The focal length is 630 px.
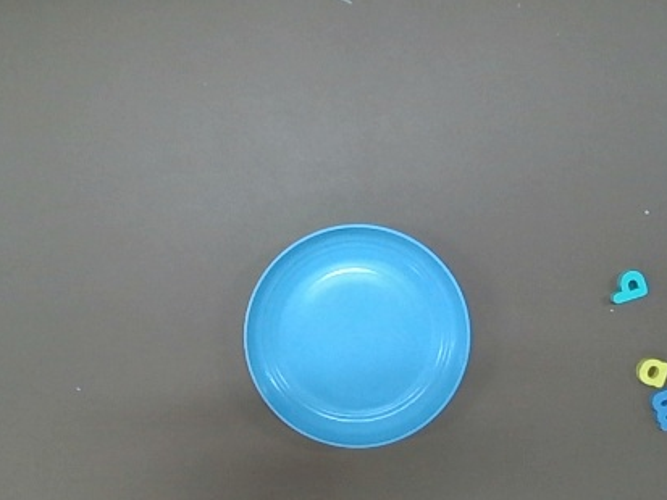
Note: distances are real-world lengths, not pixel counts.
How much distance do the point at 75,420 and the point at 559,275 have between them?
0.466 m

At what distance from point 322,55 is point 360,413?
1.058 feet

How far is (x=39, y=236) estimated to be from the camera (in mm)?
562

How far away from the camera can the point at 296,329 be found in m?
0.560

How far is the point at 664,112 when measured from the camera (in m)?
0.574

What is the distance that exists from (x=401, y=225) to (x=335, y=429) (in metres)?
0.194

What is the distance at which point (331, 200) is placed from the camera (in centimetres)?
56.8

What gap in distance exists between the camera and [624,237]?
0.574 m

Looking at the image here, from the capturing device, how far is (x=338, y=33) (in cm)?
56.6

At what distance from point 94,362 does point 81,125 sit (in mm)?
217

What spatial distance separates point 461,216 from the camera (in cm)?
57.1

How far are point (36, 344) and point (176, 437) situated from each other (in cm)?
15.7

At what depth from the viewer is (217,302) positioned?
1.858ft

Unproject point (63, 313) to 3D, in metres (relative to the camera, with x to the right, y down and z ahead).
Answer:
(-0.249, 0.059, 0.563)

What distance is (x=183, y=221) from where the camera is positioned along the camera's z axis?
0.565 m

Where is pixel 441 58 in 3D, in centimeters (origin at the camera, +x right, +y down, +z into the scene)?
(9.5, -16.9, 56.8)

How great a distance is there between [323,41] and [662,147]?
317mm

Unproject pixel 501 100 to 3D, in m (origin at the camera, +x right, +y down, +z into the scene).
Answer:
(0.148, -0.132, 0.570)
